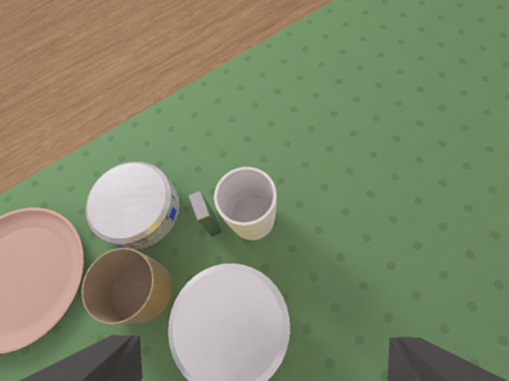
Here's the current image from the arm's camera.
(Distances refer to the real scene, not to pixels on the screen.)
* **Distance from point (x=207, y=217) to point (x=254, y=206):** 64 mm
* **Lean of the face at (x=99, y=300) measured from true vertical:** 1°
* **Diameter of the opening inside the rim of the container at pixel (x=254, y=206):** 47 mm
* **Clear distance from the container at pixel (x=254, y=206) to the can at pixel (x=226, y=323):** 37 mm
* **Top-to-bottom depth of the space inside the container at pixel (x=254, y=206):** 58 mm
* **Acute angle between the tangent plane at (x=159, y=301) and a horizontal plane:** 89°
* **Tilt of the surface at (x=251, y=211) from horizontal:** 0°
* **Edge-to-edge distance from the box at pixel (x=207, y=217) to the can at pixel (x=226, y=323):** 52 mm
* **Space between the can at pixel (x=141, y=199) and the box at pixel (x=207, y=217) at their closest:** 26 mm
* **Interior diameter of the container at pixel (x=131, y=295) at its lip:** 58 mm
